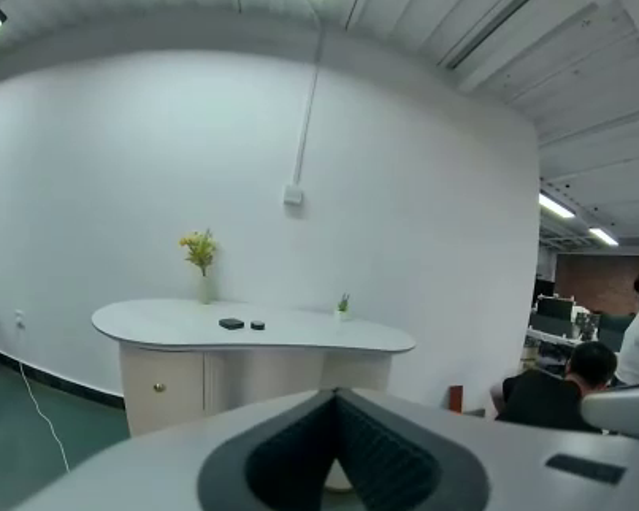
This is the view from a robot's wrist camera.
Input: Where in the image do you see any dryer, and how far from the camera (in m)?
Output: The camera can't see the dryer from here.
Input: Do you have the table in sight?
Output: Yes
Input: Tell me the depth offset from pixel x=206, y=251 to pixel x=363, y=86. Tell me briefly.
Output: Pixel x=363, y=86 is farther by 0.28 m.
